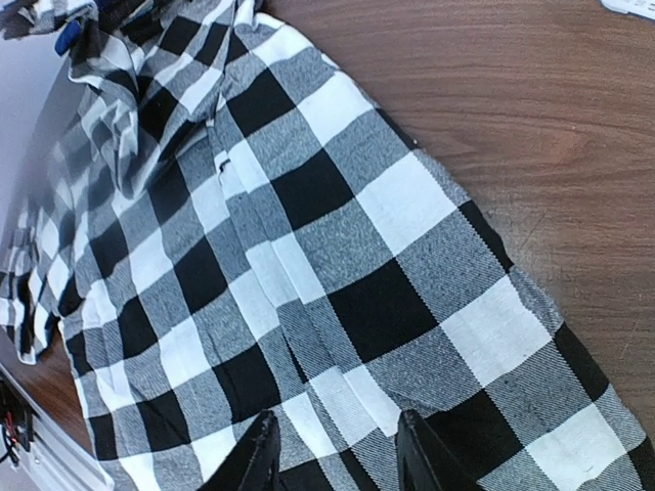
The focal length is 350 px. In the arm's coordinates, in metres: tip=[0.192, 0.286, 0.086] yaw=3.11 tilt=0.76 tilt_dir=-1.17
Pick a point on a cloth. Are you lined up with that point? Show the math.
Cloth: pixel (244, 248)
Where the gripper would land, going straight down: (390, 392)
Offset right in the picture ~ -0.079 m
Offset up in the picture ~ 0.078 m
Picture right, in the arm's axes = (cos(yaw), sin(yaw)) = (cos(3.11), sin(3.11)) = (-1.000, 0.032)
Picture up, in the arm's axes = (-sin(yaw), cos(yaw)) = (-0.032, -1.000)
Move = offset right * picture right + offset up * picture up = -0.079 * (-1.000, 0.032) + 0.078 * (-0.032, -1.000) = (0.077, -0.081) m
New position = tip + move = (0.192, 0.286) + (0.077, -0.081) = (0.269, 0.205) m
Distance to move = sqrt(0.077**2 + (-0.081)**2) = 0.112 m
Lined up (within 0.02 m)? 0.112 >= 0.02, so no
